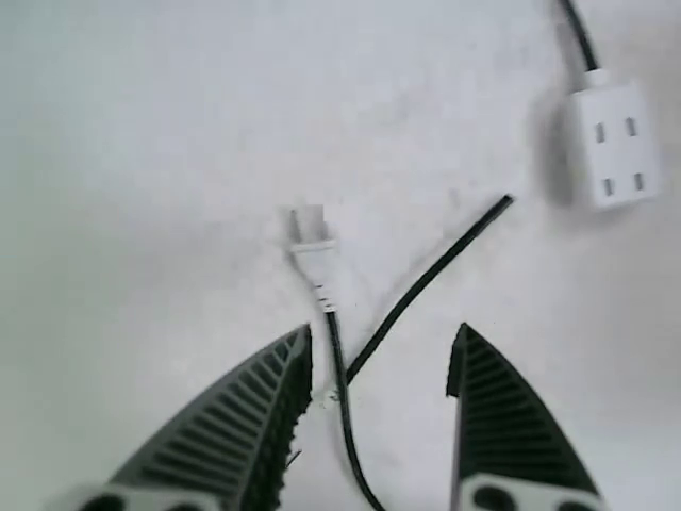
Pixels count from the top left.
What's the depth to the two-prong plug at (310,242) (cm)?
24.3
Depth estimate for the outlet socket at (616,144), please. Use cm.
21.6
Find the real distance, not the image one, between the spot at pixel (103,178) and the outlet socket at (616,144). Use cm.
24.9
Work out how far the spot at pixel (179,477) is from the camera's viewpoint. Use cm.
8.1
Is the spot at pixel (201,409) farther from the camera than the spot at pixel (57,391), or is it the other way around?
spot at pixel (57,391)
